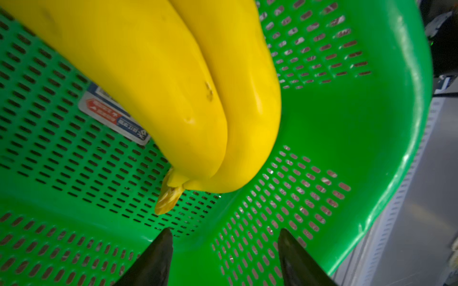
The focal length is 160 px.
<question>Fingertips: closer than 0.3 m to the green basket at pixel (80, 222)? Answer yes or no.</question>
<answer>yes</answer>
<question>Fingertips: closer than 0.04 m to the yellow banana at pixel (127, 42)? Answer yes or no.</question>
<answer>no</answer>
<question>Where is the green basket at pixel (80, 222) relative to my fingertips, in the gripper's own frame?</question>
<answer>0.131 m to the left / 0.037 m down / 0.036 m forward</answer>
